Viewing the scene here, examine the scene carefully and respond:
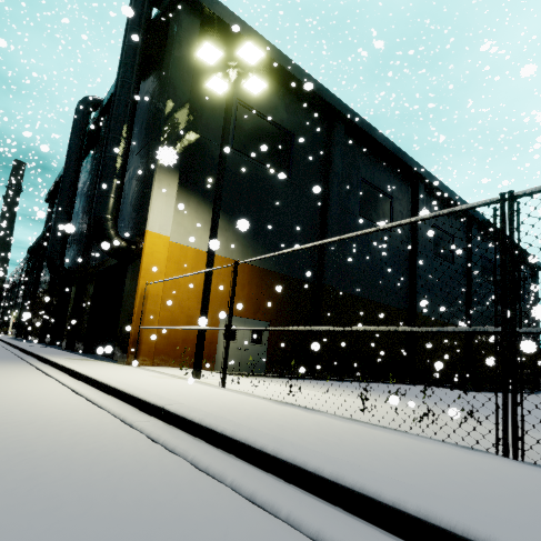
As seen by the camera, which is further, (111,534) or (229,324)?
(229,324)

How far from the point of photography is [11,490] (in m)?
2.23

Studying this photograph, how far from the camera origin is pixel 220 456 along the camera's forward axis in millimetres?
3292

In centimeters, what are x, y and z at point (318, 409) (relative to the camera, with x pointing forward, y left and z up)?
(604, -81, -241)

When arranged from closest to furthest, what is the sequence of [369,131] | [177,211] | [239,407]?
[239,407] < [177,211] < [369,131]

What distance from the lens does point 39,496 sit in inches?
87.0

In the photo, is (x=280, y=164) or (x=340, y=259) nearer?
(x=280, y=164)

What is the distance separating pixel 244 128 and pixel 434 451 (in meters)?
16.9

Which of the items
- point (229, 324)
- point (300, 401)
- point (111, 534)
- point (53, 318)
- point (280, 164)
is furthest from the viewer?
point (53, 318)

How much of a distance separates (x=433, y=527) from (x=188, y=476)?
6.26ft

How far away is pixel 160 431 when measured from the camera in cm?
402

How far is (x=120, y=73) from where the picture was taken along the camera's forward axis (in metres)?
14.8

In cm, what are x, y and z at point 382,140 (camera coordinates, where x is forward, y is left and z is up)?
(2418, -715, 832)

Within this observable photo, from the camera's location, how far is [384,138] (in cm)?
2439

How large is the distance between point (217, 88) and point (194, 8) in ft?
19.5

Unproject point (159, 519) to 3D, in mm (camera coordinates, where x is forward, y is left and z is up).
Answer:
(2109, 709, -1582)

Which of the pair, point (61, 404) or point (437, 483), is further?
point (61, 404)

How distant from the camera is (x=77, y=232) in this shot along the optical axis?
25446mm

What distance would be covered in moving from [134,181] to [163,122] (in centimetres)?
402

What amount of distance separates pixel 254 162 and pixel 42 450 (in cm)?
1629

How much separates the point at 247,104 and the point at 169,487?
18.2 meters

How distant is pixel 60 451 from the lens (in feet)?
10.2

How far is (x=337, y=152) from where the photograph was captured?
21.6 metres
